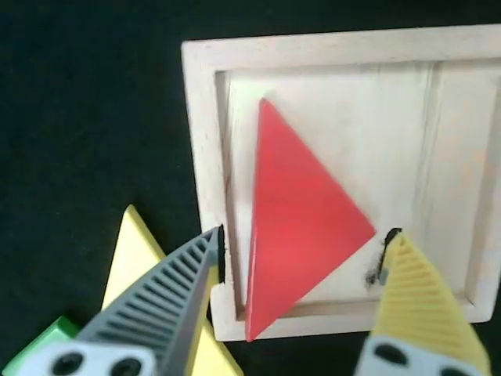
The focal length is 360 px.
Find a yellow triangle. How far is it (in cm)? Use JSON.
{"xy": [129, 251], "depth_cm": 13.7}
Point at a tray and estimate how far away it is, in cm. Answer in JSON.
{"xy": [329, 51], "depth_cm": 11.9}
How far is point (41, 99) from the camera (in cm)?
12.4
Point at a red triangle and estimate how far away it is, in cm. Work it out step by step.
Pixel: (293, 227)
Endpoints: (252, 219), (372, 227)
Size in pixels = √((372 − 252)² + (227 − 219)²) = 120 px
True size ≈ 4.6 cm
Distance = focal length × true size / size in pixels = 360 × 4.6 / 120 = 13.8 cm
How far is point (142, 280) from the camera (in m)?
0.097
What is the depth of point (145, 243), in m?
0.136
